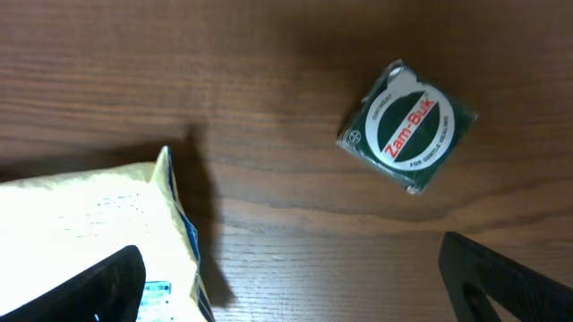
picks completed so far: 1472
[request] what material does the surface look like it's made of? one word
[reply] wood
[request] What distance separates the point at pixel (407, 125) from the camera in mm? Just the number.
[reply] 183
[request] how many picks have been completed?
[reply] 1472 picks
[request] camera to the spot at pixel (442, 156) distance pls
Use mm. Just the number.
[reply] 182
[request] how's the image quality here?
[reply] it's a bit soft and grainy, but the main things are still easy to make out.
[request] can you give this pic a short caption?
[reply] gripper over a zam-buk pack
